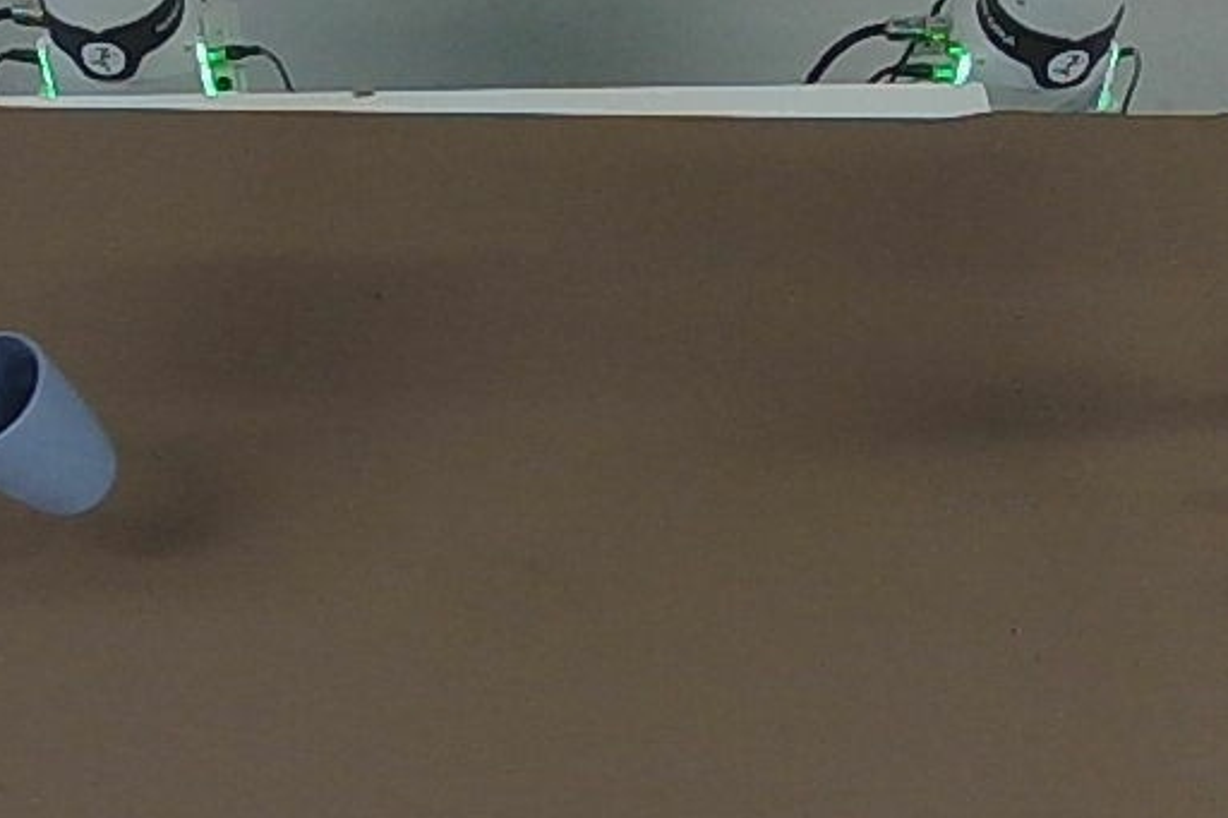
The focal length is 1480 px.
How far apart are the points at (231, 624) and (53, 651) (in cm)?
11.3
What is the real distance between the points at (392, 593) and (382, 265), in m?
0.287
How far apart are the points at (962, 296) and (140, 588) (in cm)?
64.3
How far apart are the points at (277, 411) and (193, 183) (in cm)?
24.2
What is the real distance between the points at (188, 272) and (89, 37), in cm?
27.9
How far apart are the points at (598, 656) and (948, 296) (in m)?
0.410
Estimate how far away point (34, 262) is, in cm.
113.9
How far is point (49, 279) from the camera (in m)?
1.132
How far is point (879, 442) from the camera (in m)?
1.056
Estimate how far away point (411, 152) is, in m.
1.215
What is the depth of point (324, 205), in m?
1.180
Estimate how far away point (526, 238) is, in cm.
116.7
